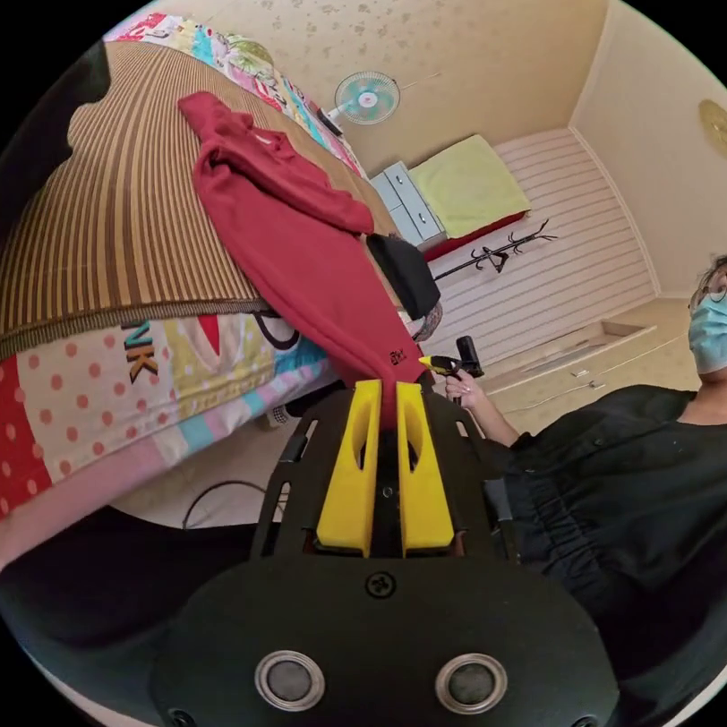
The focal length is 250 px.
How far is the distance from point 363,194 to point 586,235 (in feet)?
10.700

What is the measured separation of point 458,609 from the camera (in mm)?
35

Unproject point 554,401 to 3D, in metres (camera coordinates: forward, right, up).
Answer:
(1.519, 1.418, -0.257)

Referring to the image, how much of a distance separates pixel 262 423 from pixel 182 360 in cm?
108.4

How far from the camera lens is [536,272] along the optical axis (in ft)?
9.197

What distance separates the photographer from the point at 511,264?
9.589 feet

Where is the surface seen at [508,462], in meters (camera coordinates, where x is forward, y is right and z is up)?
(0.447, 0.306, -0.206)

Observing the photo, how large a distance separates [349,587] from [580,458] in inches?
19.73

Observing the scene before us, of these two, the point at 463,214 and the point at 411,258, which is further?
the point at 463,214

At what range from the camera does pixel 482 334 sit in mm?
3332

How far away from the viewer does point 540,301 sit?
2877 mm

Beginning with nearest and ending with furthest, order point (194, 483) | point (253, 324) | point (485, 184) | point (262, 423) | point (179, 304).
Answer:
point (179, 304), point (253, 324), point (194, 483), point (262, 423), point (485, 184)

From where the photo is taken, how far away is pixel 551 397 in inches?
62.46

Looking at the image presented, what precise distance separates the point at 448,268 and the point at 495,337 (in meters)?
1.192

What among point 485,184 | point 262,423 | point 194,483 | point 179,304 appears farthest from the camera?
point 485,184

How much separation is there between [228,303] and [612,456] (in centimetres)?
64.8

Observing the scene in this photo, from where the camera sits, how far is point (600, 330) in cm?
253.1

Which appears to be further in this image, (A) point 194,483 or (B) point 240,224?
(A) point 194,483

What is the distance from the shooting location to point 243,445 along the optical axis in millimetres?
1109

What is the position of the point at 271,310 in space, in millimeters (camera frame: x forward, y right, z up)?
(385, -145, 85)

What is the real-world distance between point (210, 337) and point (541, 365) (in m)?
3.443

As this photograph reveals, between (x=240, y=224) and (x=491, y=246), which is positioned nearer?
(x=240, y=224)

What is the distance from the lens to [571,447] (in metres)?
0.365
